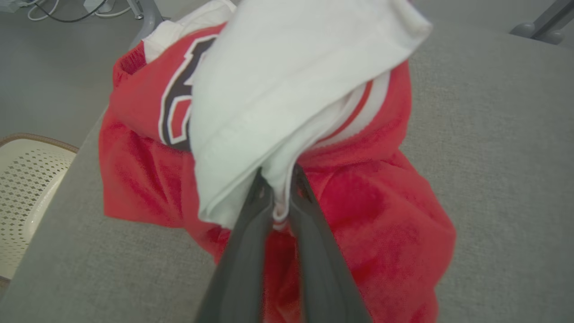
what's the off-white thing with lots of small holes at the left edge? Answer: a plastic basket
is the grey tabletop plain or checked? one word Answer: plain
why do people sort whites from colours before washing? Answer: so dye doesn't stain the whites
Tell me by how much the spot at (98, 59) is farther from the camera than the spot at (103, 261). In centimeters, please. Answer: about 58.4 cm
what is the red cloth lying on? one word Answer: table
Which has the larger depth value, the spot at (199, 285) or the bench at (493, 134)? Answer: the bench at (493, 134)
